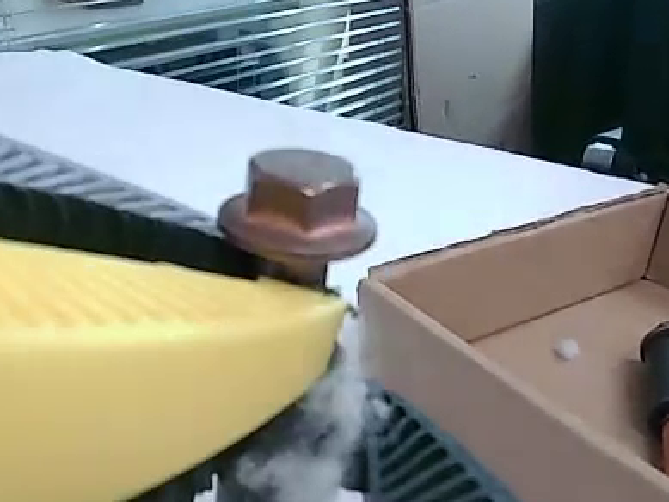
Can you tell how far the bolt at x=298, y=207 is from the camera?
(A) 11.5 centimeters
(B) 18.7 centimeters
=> (A)
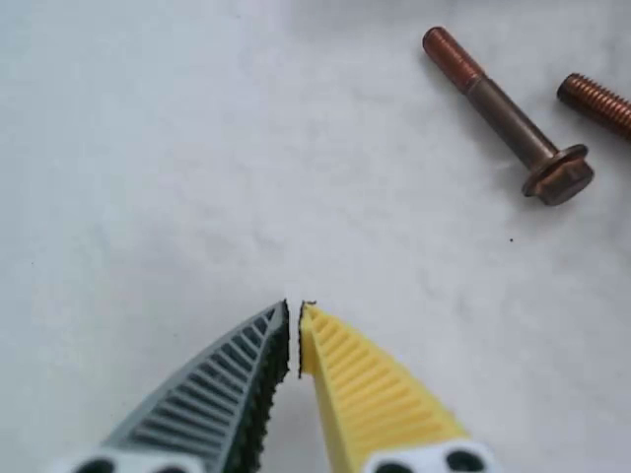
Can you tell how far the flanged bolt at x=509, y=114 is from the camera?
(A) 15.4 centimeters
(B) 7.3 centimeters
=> (A)
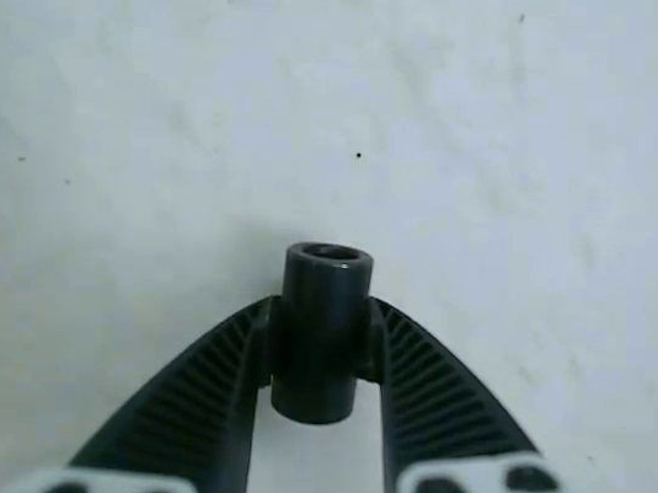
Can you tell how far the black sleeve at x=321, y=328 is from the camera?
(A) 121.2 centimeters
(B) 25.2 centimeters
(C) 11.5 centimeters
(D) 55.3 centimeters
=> (C)
